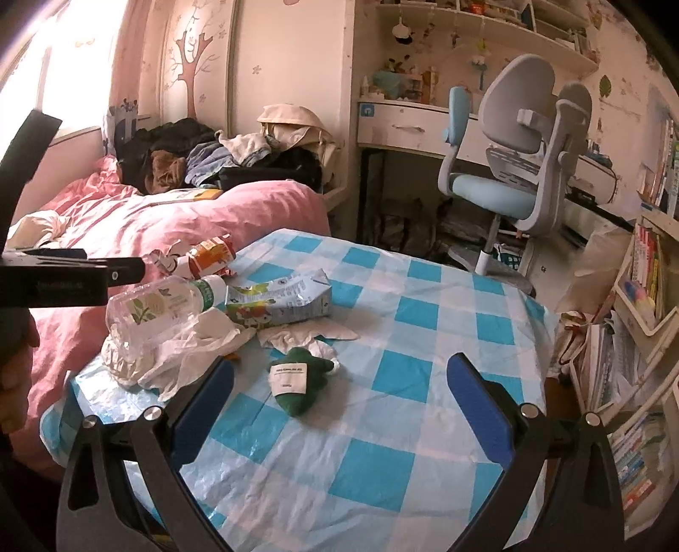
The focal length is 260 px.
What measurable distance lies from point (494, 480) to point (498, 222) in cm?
85.0

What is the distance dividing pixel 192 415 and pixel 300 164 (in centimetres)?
93.5

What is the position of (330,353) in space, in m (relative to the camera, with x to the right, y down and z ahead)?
(-0.009, 0.071, 0.268)

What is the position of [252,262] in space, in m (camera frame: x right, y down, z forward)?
(-0.146, -0.038, 0.417)

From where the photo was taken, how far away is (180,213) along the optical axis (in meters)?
0.48

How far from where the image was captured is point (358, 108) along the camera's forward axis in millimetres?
891

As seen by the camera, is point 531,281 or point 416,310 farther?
point 531,281

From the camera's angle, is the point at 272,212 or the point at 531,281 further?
the point at 531,281

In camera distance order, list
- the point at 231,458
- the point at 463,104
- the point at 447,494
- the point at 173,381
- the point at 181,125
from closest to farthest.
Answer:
the point at 447,494
the point at 231,458
the point at 173,381
the point at 463,104
the point at 181,125

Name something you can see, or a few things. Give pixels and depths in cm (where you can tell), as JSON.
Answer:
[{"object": "orange-and-white carton", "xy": [210, 257], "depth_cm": 36.4}, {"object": "light blue drink carton", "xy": [280, 302], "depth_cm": 28.3}, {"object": "white desk", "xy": [408, 123], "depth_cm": 86.3}, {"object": "blue-and-white checked cloth", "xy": [382, 425], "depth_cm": 20.1}, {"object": "crushed clear plastic bottle", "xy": [157, 306]}, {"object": "white label", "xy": [301, 382], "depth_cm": 20.9}]

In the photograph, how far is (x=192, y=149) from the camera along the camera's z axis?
909 mm

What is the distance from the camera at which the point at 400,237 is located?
1323 mm

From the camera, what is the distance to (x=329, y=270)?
41.2 centimetres

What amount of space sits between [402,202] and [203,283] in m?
1.37

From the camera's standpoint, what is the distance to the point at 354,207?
1218 mm

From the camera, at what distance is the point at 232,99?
98.5cm

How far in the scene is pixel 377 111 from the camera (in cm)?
87.8

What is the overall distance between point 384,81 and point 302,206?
0.88m
